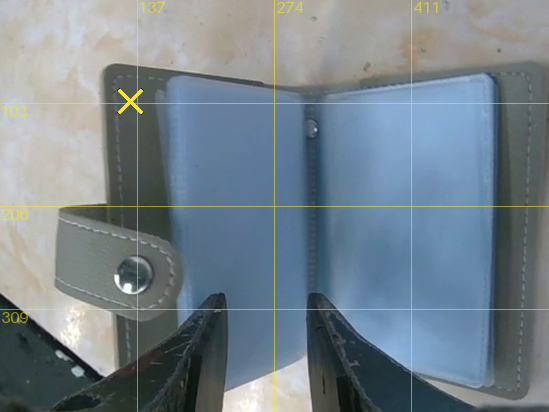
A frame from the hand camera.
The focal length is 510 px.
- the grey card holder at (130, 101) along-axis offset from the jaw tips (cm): 4
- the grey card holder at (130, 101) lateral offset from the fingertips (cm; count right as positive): -4
